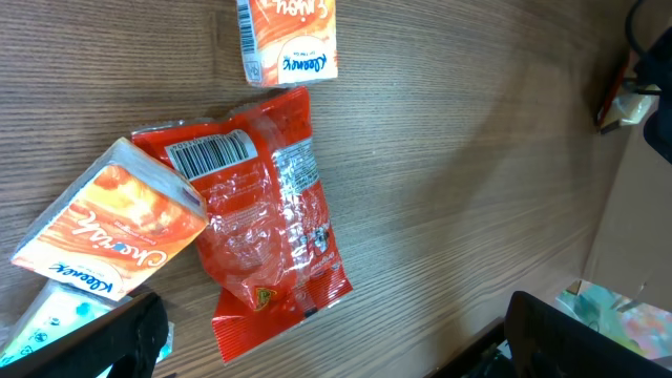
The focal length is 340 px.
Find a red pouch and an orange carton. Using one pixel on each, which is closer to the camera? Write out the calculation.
Red pouch: at (244, 158), depth: about 18.9 cm
Orange carton: at (124, 218), depth: about 15.3 cm
Compare the depths: 15.3 < 18.9
Closer to the camera: orange carton
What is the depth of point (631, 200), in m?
0.81
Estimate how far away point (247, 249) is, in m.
0.20
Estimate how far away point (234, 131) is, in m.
0.19
